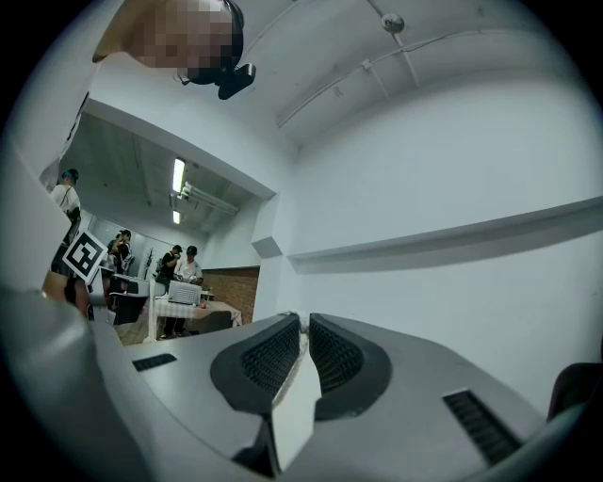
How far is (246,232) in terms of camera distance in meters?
2.382

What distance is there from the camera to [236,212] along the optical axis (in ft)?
10.701

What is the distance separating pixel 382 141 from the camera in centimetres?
94.2

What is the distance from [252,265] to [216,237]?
10.646ft

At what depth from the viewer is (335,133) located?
1.441 m

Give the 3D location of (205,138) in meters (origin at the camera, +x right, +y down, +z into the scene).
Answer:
(-0.890, -0.962, 0.963)

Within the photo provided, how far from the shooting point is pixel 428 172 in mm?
646

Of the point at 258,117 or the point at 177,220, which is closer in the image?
the point at 258,117

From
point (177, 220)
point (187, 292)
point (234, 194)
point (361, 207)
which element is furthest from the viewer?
point (177, 220)

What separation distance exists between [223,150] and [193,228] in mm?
5385

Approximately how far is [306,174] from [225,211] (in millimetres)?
2570

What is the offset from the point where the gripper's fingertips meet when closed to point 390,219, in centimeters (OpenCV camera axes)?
(52.6, -19.7, 65.4)

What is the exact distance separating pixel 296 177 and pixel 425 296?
1747mm

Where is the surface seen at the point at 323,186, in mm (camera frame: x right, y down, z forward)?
(192, -539, 1273)

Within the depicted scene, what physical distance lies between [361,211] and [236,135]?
4.816ft

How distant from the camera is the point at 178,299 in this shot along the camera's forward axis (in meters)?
1.445

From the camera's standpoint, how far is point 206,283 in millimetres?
4053

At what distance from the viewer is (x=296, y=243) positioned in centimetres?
128.4

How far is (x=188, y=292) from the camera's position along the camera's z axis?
5.157ft

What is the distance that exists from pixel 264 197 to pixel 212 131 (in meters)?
0.890

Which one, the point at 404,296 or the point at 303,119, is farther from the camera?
the point at 303,119

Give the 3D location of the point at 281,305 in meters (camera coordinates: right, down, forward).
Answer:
(-0.194, 0.542, 1.180)

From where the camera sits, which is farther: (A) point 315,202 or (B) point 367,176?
(A) point 315,202

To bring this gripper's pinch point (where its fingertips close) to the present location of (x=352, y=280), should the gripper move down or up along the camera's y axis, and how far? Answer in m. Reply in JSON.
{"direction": "down", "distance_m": 0.206}

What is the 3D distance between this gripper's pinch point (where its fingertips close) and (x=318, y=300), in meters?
1.090

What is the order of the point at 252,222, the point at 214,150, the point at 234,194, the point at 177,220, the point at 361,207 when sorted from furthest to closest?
the point at 177,220 > the point at 234,194 > the point at 252,222 > the point at 214,150 > the point at 361,207

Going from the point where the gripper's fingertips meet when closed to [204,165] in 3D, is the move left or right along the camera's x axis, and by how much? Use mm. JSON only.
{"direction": "left", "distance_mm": 960}
